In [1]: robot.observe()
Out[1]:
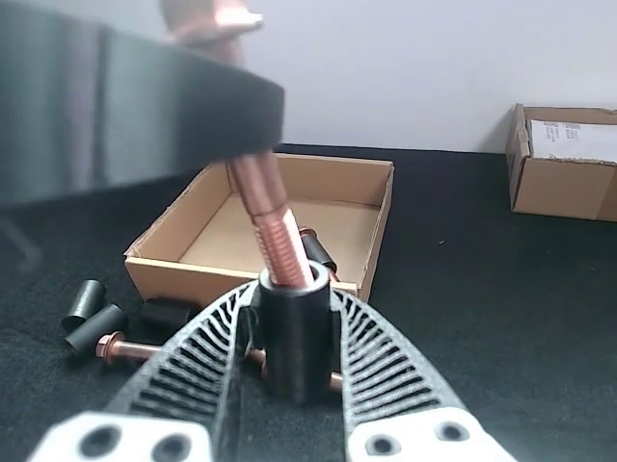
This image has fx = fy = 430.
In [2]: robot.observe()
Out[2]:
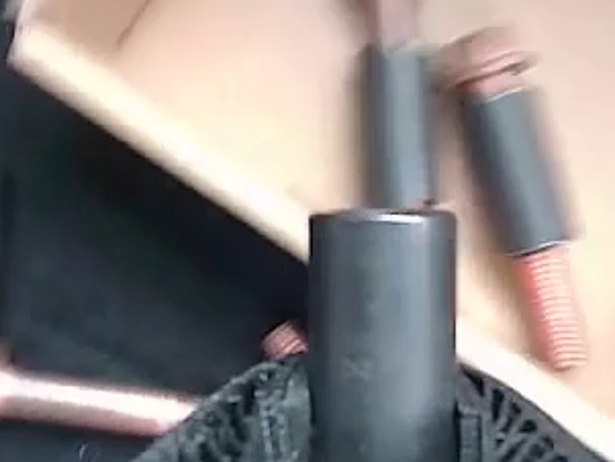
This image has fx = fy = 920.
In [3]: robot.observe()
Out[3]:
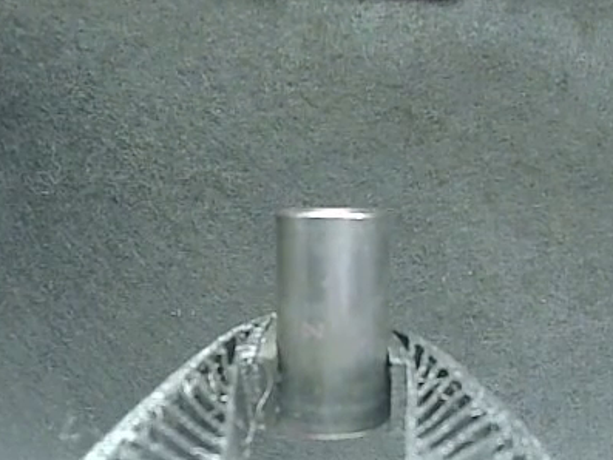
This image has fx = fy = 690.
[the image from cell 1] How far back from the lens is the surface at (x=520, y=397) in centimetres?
22.8
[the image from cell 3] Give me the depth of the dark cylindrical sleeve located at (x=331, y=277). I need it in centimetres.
11.1
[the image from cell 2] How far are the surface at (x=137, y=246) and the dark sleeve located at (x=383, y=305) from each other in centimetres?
11.2
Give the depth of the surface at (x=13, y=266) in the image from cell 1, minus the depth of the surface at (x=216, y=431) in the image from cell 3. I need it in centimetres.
25.1
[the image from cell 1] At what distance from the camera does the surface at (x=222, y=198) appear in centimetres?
39.7
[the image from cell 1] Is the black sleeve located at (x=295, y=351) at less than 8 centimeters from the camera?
No
